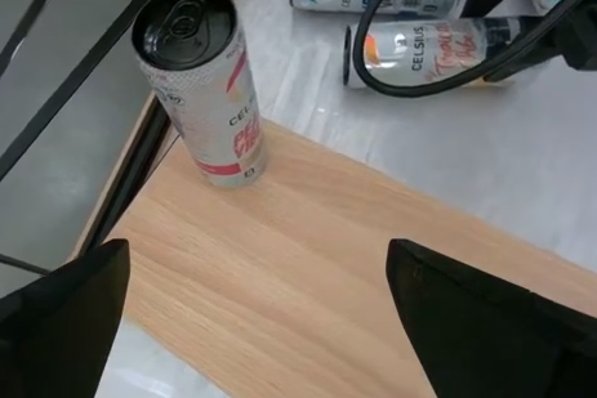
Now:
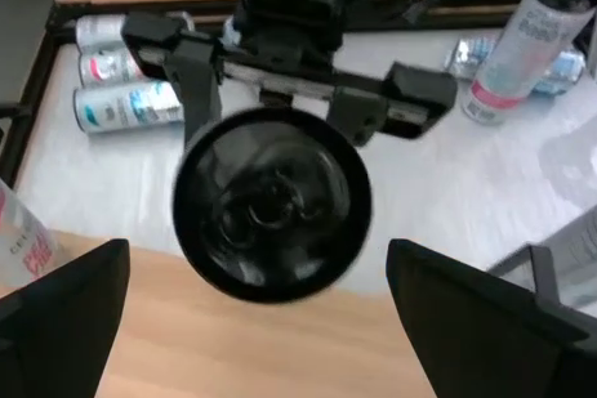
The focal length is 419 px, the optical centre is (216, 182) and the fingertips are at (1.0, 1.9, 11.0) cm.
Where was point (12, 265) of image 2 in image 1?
[223, 138]
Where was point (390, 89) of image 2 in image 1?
out of view
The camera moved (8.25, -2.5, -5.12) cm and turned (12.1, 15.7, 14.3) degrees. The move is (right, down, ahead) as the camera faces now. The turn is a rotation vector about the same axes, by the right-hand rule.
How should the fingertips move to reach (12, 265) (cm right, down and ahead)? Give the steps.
Match in image 1: (223, 138)
Lens distortion: small
Corrected for the turn = (223, 138) rotated by (-12.1, -15.7, -14.3) degrees = (106, 241)
Disparity in x = 106 − 12 = 94 px
Pixels from centre = 106 − 216 = -110 px
Depth = (focal length × move right − pixels from centre × move ahead) ÷ disparity = (419 × 8.25 − (-110) × (-5.12)) ÷ 94 = (3456.75 − 563.2) ÷ 94 = 2893.55 ÷ 94 = 30.8 cm
Right of the camera ≈ -15.2 cm
Down from the camera ≈ 6.2 cm
From the fingertips = (right, down, depth) − fingertips = (-15.2, 6.2, 30.8) − (1.0, 1.9, 11.0) = (-16.2, 4.3, 19.8) cm
Would closing now pinch that exact spot? no
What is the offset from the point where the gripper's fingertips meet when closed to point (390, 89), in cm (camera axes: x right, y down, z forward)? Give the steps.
Match in image 1: out of view, so can't triangulate
Estimated depth ≈ 22.0 cm
Right of the camera = (x − centre x) × depth ÷ focal length = (390 − 216) × 22.0 ÷ 419 = 9.1 cm
Down from the camera = (y − centre y) × depth ÷ focal length = (89 − 182) × 22.0 ÷ 419 = -4.9 cm
From the fingertips = (right, down, depth) − fingertips = (9.1, -4.9, 22.0) − (1.0, 1.9, 11.0) = (8.1, -6.8, 11.0) cm
Would closing now pinch that exact spot? no
